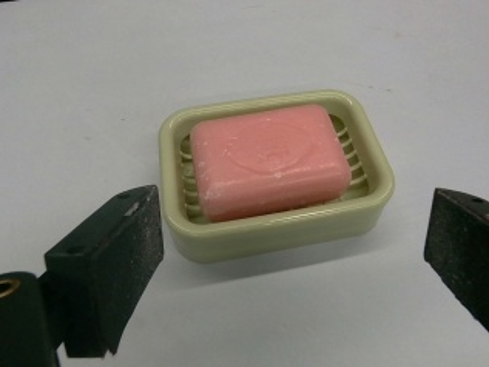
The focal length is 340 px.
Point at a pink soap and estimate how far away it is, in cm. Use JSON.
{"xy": [269, 156], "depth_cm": 16.6}
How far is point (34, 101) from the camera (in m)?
0.24
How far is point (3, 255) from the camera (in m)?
0.18
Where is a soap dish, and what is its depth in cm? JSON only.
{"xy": [209, 242], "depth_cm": 16.4}
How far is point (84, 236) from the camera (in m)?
0.07
